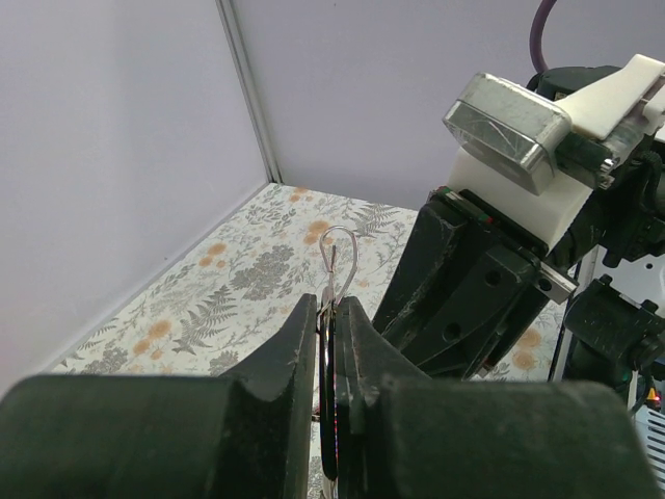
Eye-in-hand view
Q1. Which of the point at [520, 250] or the point at [269, 242] is the shorter distance from the camera? Use a full sentence.
A1. Between the point at [269, 242] and the point at [520, 250], the nearer to the camera turns out to be the point at [520, 250].

Q2. Assess if the point at [154, 140] is at a larger distance from the camera than the point at [615, 40]. Yes or no?
A2. Yes

Q3. is the camera less than 300 mm away from the point at [532, 126]
Yes or no?
A3. Yes

